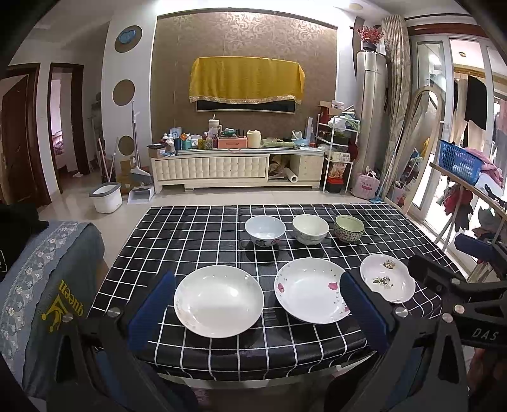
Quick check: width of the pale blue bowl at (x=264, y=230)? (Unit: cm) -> 11.1
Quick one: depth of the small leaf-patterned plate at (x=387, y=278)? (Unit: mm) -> 423
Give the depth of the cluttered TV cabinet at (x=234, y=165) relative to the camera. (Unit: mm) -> 1810
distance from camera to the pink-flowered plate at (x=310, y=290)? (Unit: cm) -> 40.8
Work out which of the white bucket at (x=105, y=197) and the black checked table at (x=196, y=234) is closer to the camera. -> black checked table
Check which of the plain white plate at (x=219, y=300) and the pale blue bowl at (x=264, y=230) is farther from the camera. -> pale blue bowl
